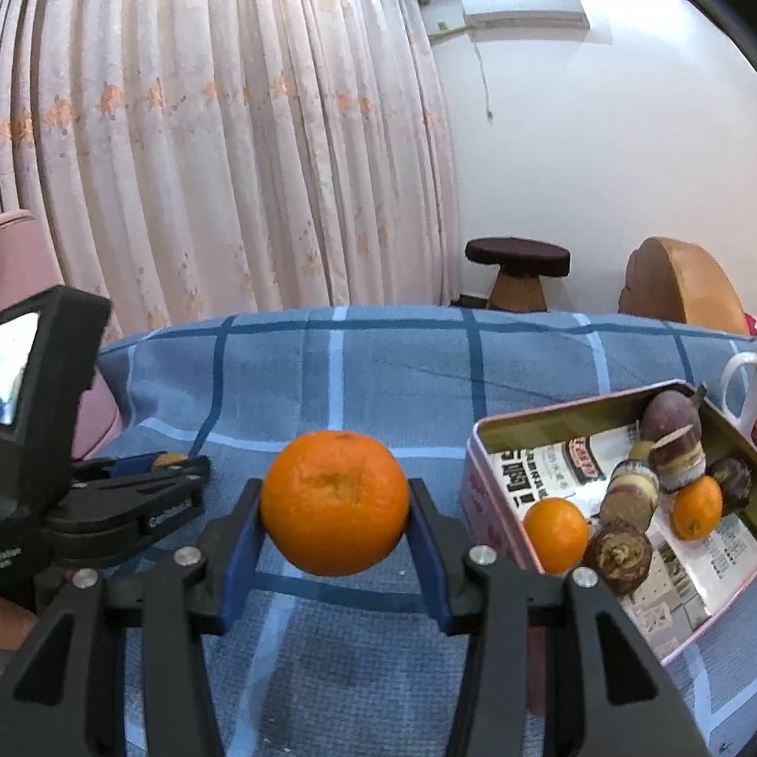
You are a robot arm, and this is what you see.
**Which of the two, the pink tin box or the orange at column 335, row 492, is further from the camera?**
The pink tin box.

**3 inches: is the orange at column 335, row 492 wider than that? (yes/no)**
No.

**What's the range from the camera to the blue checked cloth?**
4.7 inches.

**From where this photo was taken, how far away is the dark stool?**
61.4 inches.

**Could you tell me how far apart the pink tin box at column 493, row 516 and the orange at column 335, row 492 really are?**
3.6 inches.

